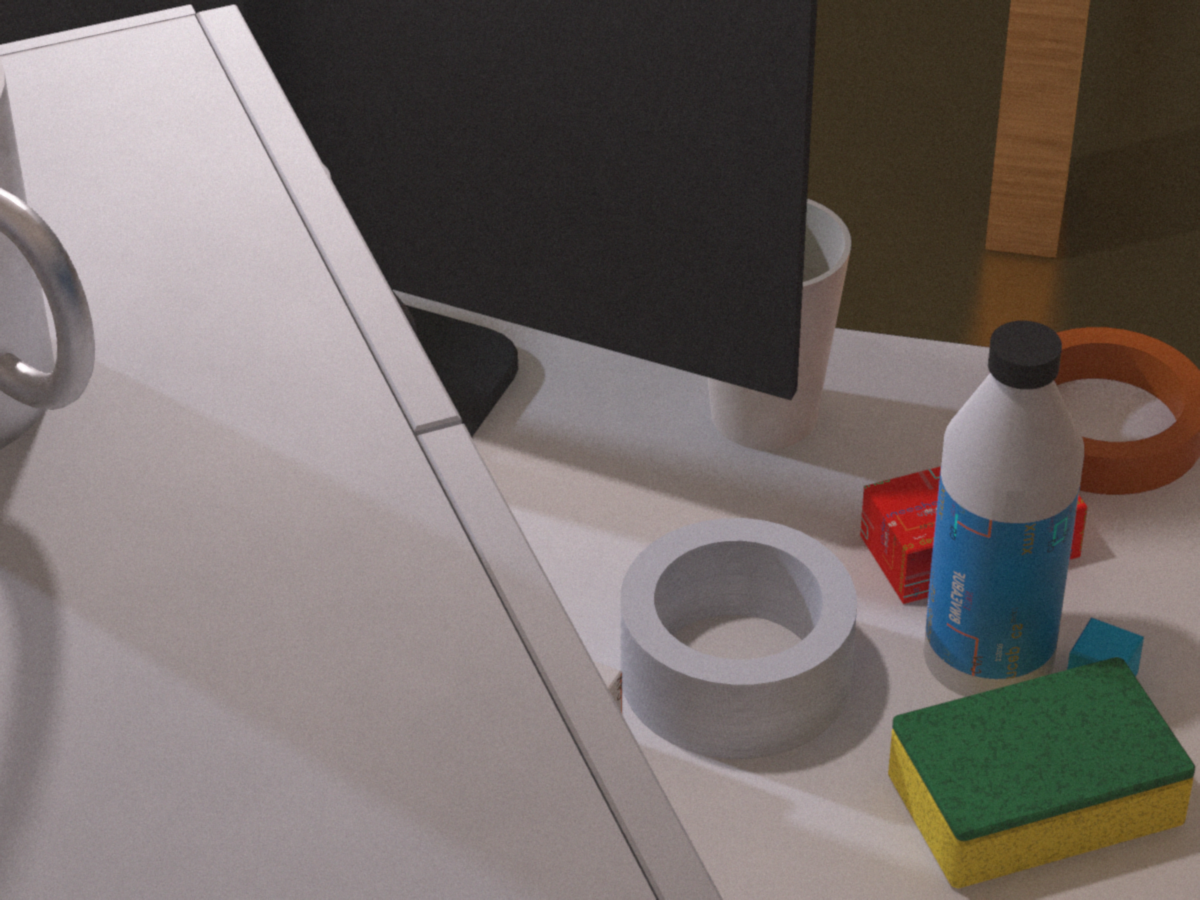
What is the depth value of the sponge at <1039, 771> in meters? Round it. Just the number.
1.2
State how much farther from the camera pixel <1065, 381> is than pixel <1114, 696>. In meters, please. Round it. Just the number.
0.2
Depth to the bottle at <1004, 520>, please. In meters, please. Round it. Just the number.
1.2
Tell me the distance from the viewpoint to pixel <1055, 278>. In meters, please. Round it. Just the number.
2.9
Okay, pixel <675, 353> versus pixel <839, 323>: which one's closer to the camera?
pixel <675, 353>
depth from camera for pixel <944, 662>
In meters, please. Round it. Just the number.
1.3
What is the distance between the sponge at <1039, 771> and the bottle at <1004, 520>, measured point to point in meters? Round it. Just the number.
0.1
